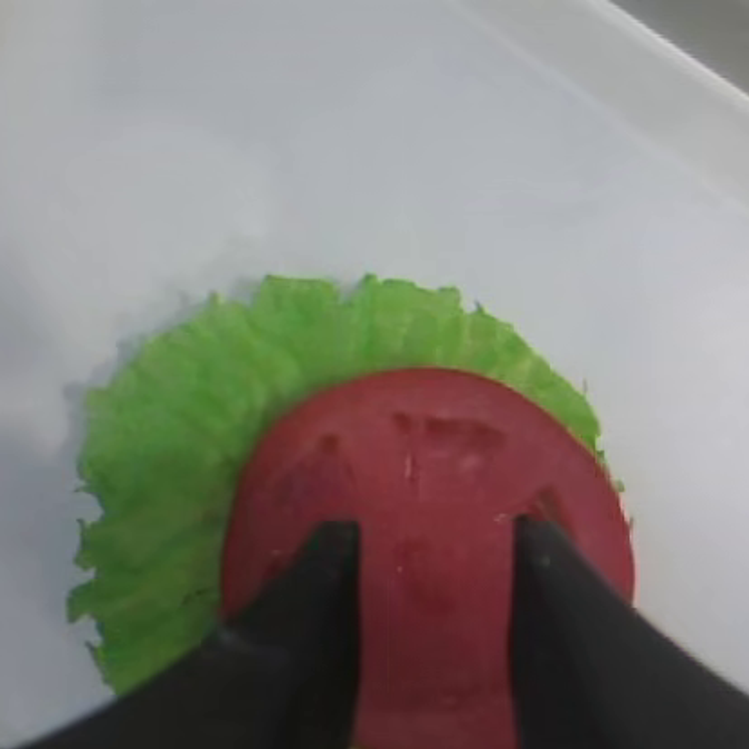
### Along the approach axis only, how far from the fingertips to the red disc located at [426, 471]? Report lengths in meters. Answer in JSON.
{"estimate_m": 0.06}

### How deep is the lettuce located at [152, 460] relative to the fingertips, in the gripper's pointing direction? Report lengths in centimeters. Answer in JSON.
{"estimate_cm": 7}

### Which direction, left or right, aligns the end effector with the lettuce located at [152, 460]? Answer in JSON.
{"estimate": "left"}

